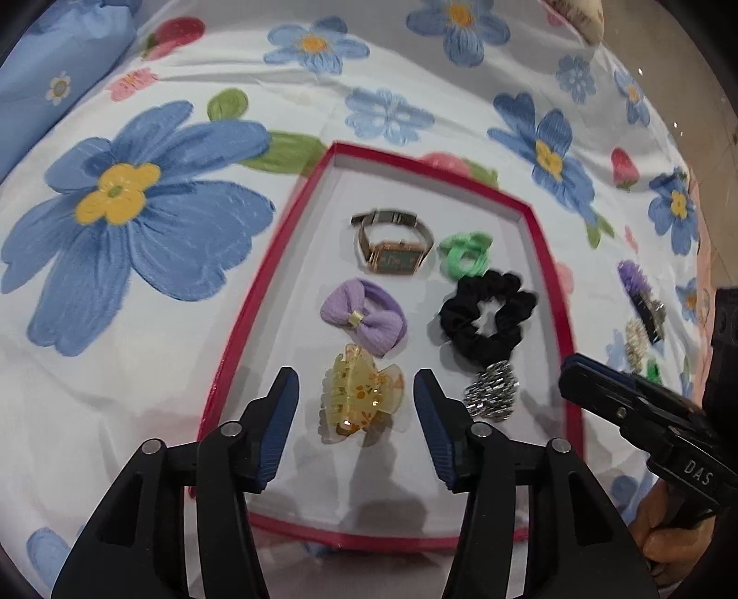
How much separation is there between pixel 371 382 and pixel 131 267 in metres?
0.165

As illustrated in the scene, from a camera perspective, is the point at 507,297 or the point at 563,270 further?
the point at 563,270

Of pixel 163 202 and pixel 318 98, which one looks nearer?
pixel 163 202

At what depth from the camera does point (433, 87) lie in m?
0.322

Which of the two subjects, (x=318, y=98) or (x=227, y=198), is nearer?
(x=227, y=198)

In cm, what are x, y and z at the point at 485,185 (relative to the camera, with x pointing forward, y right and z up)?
(24.7, 13.0, 11.8)

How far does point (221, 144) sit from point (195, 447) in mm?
245

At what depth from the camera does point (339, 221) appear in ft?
0.688

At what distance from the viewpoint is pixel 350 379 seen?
0.128 meters

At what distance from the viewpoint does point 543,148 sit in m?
0.370

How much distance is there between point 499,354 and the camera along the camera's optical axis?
0.158 m

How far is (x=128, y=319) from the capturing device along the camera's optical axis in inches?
4.94

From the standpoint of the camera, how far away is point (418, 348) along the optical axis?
0.170 m

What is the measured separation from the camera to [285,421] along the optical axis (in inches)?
3.80

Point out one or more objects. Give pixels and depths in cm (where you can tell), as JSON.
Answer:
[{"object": "white bedsheet", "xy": [139, 378], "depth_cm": 11.3}, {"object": "watch", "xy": [394, 249], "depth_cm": 18.4}, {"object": "red tray", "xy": [249, 318], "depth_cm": 13.9}, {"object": "black scrunchie", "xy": [487, 318], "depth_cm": 18.5}, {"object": "green hair tie", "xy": [463, 253]}, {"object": "purple hair clip", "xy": [633, 277]}]

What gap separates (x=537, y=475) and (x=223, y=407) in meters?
0.131

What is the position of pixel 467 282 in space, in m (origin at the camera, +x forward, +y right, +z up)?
(0.180, 0.075, 0.014)

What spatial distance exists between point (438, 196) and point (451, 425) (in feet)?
0.759
